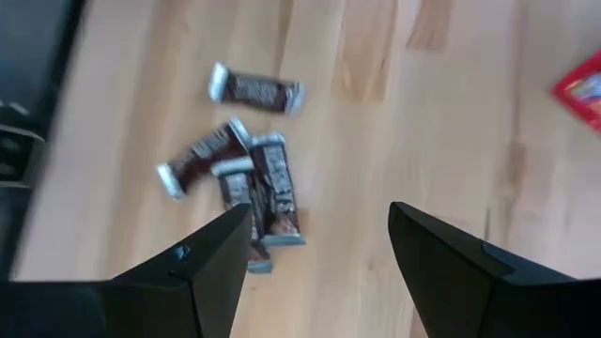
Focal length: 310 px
Suppose the picture is mirrored top-to-bottom. Is the red candy packet at (577, 90) then to the left or right of the dark brown-red candy bar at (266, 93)?
[A] right [B] left
A
To tap the red candy packet at (577, 90) on the edge farthest from the gripper, which edge should the gripper aim for, left or right as seen by the camera?
[A] right [B] left
A
